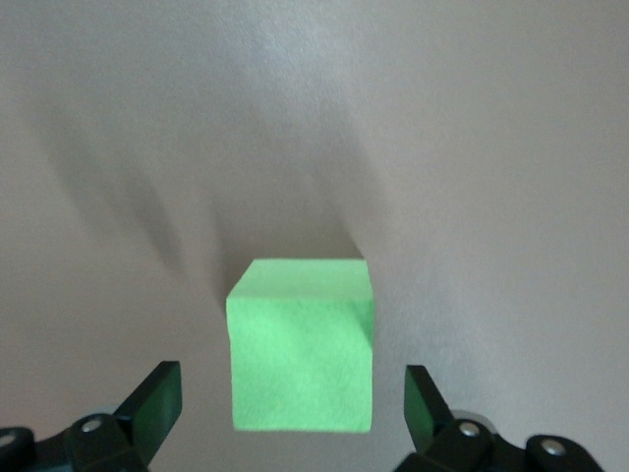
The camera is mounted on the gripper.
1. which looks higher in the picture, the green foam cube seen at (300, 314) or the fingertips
The green foam cube seen at (300, 314).
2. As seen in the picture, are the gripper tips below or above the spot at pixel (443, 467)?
Above.
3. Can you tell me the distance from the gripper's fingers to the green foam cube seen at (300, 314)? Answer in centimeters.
Roughly 3.4 cm.
